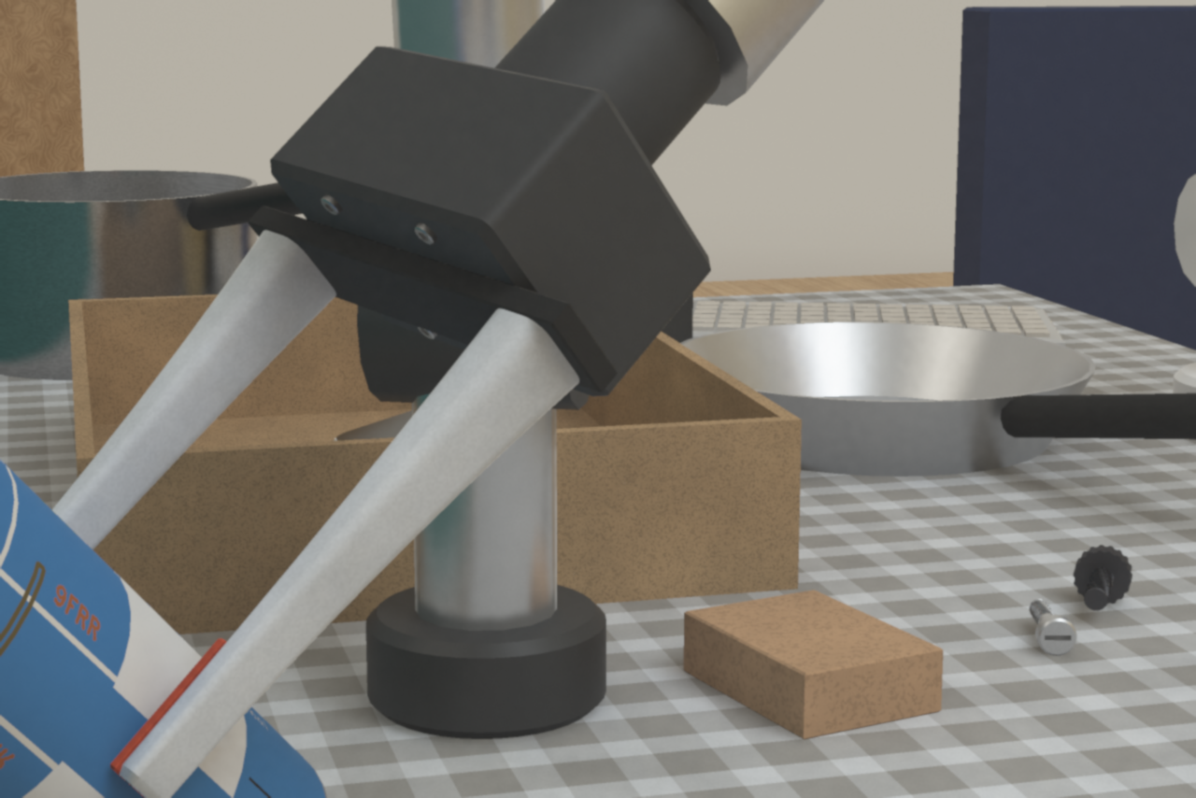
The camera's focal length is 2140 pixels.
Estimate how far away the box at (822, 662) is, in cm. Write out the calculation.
Physical size ≈ 8.7 cm
Edges: (704, 682), (932, 644)
Size in the image = √((932 − 704)² + (682 − 644)²) = 231 px
Distance from the camera = focal length × physical size / size in the image = 2140 × 8.7 / 231 = 80.6 cm
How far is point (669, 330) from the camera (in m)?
1.340
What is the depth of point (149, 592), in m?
0.857
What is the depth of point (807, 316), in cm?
151.3
